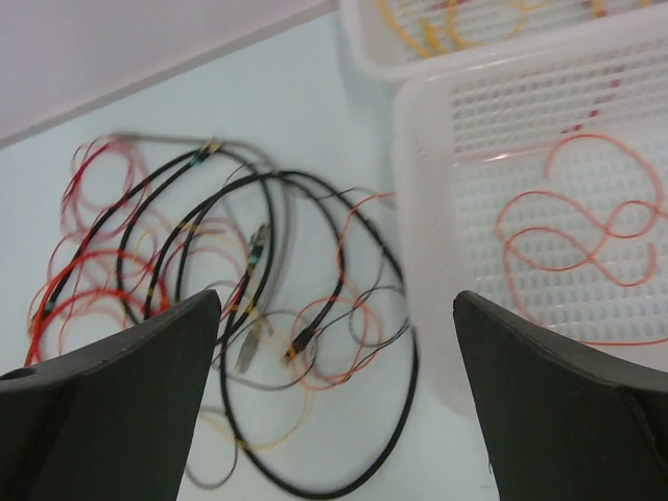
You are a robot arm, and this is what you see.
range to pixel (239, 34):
542 millimeters
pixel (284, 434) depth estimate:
387 millimeters
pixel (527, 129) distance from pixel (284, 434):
364 millimeters
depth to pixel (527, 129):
370 millimeters
